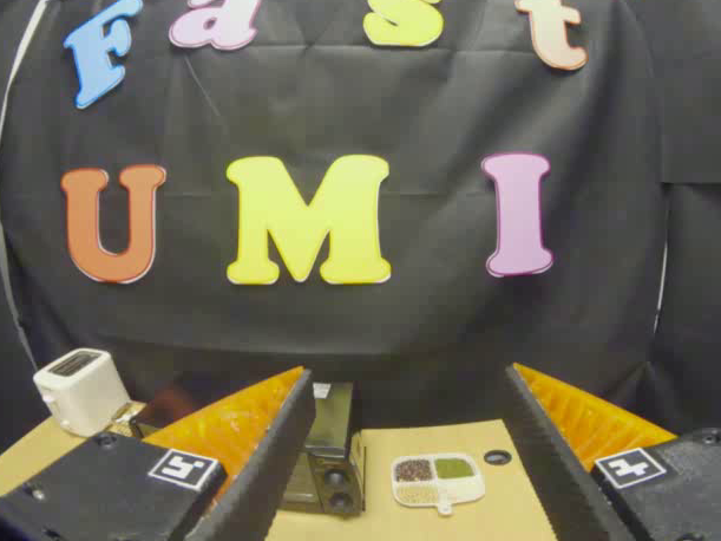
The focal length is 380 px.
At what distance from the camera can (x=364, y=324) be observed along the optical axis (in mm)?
834

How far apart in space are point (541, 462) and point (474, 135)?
0.82 m

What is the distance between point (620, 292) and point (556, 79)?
2.129ft

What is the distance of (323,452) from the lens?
0.46 metres

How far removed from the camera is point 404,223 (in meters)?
0.81

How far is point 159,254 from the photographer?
806 mm

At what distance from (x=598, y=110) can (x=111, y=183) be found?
49.06 inches

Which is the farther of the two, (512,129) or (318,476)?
(512,129)

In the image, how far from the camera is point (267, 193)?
0.80 meters

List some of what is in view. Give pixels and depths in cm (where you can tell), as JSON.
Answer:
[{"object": "white divided dish", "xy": [437, 480], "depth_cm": 58.6}, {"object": "white pop-up toaster", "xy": [79, 389]}, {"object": "toaster oven", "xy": [329, 462], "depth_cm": 45.5}]

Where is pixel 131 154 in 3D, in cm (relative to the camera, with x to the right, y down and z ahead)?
(-57.5, -29.7, 76.5)

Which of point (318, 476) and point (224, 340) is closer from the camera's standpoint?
point (318, 476)

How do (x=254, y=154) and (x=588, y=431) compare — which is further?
(x=254, y=154)

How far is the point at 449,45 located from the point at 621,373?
1099 millimetres

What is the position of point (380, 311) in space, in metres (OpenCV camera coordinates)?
(0.042, 0.103, 0.831)

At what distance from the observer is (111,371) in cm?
73.2

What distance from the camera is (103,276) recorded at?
31.36 inches

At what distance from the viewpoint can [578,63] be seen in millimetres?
709
